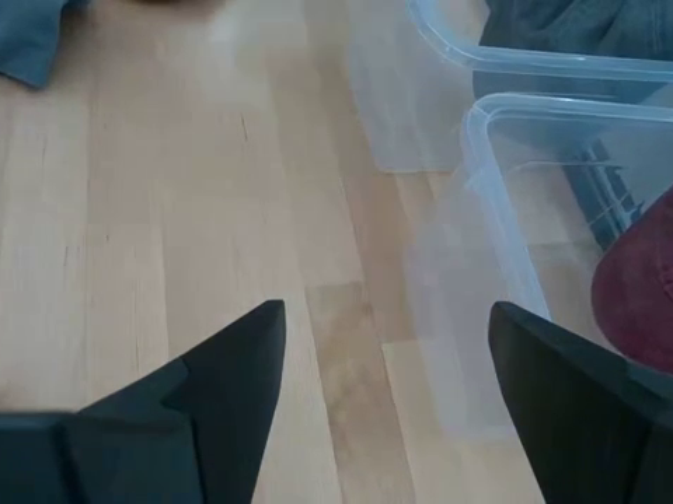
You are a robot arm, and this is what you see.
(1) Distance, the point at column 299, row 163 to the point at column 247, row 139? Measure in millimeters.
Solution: The distance is about 46 mm.
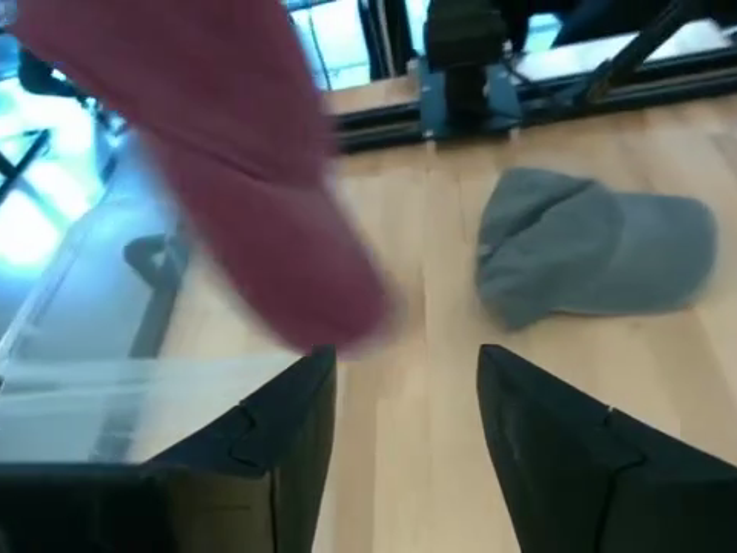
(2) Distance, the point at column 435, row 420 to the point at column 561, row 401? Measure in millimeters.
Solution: The distance is about 357 mm.
